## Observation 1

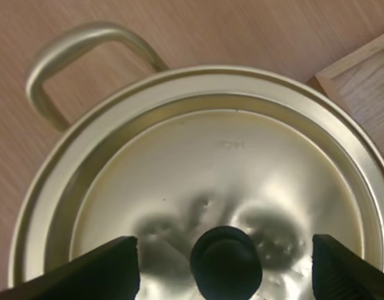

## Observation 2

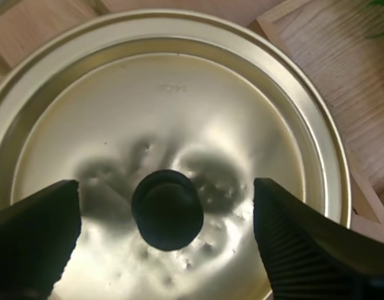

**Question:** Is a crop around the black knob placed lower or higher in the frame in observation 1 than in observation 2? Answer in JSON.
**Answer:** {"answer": "lower"}

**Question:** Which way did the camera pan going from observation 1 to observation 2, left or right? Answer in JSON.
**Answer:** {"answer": "right"}

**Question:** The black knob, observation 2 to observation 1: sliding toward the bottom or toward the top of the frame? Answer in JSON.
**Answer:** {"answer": "toward the bottom"}

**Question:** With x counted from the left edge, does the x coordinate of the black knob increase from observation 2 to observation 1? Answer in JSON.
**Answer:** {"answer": "yes"}

